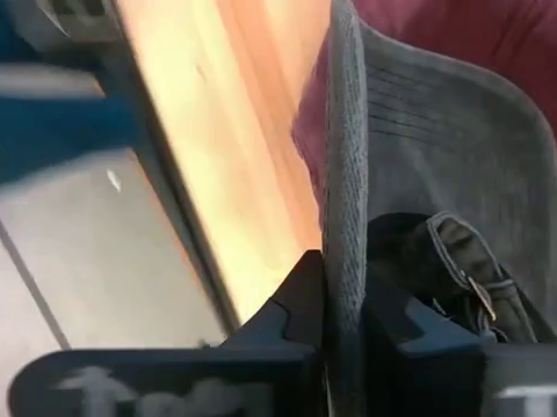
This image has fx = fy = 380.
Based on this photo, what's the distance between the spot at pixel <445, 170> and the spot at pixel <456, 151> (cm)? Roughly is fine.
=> 1
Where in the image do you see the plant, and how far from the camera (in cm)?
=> not found
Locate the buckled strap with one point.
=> <476, 289>
